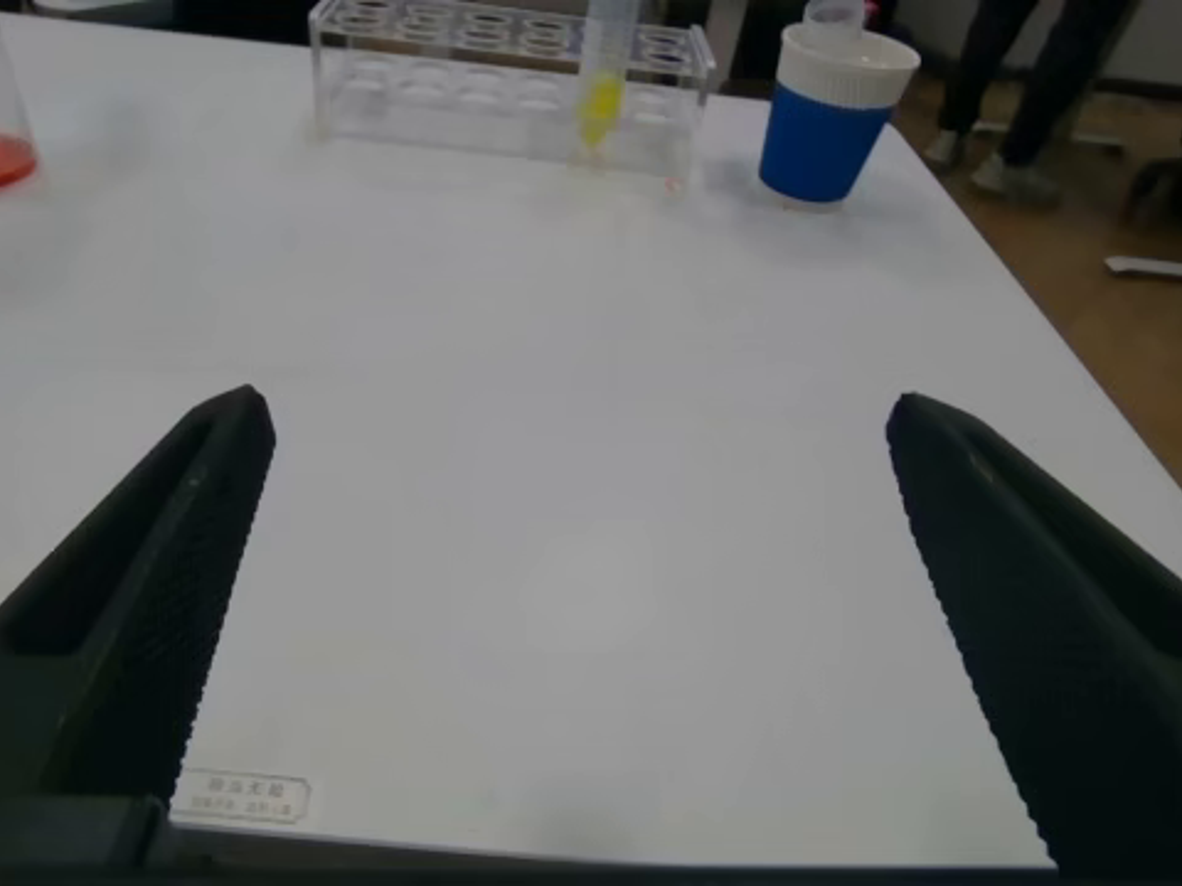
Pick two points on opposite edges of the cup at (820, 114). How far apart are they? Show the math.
Physical size ≈ 6.2 cm
Endpoints: (772, 107), (882, 125)
Size in pixels = √((882 − 772)² + (125 − 107)²) = 111 px
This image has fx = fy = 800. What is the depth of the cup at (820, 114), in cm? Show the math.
Distance from the camera = focal length × physical size / size in pixels = 800 × 6.2 / 111 = 44.7 cm
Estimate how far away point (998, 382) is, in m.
0.381
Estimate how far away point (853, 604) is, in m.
0.275
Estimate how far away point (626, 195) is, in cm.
48.9
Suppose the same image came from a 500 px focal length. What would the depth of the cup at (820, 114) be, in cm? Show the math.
Distance from the camera = focal length × physical size / size in pixels = 500 × 6.2 / 111 = 27.9 cm
